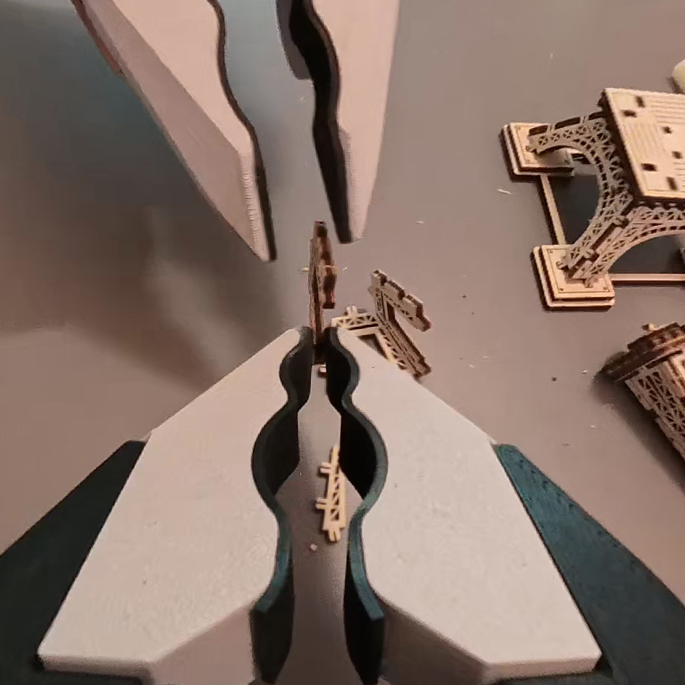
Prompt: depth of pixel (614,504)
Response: approximately 182 mm

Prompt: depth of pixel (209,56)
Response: approximately 124 mm

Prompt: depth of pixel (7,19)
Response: approximately 237 mm

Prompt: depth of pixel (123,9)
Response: approximately 118 mm

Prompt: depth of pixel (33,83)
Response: approximately 224 mm

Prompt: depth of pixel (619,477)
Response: approximately 186 mm

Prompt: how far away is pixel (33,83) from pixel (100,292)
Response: approximately 96 mm

